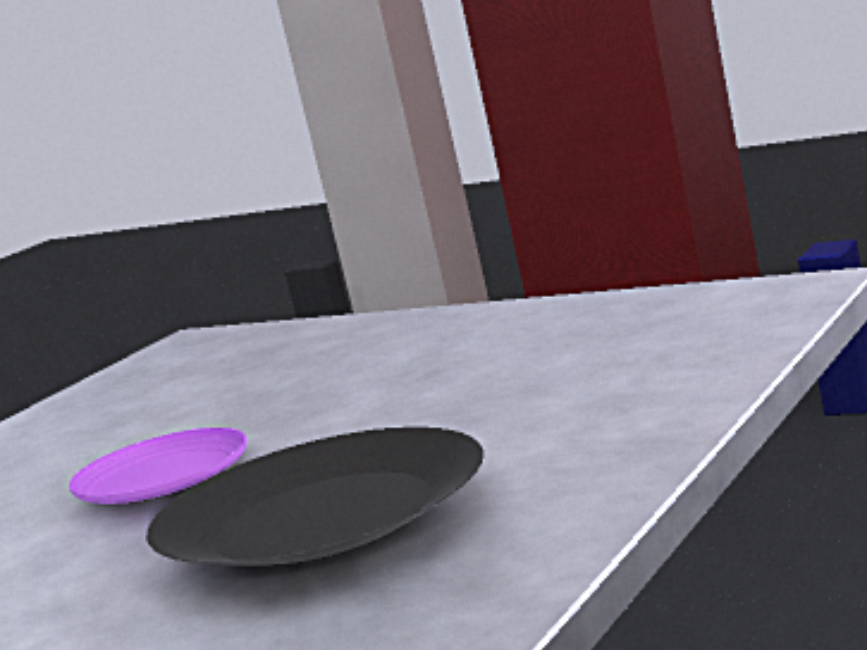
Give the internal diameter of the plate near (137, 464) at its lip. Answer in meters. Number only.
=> 0.130
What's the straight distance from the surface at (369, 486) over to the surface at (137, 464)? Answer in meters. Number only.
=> 0.258
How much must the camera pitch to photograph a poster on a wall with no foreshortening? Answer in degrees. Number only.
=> 13
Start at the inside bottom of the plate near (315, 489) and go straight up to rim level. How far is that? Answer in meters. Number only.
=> 0.018
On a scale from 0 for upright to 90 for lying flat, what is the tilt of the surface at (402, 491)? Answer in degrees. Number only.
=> 90
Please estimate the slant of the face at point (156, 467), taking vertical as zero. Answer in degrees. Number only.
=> 88
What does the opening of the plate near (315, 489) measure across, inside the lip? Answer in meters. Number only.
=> 0.216
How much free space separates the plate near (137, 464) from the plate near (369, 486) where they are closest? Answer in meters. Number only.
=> 0.039
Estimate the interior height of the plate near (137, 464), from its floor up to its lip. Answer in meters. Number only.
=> 0.012
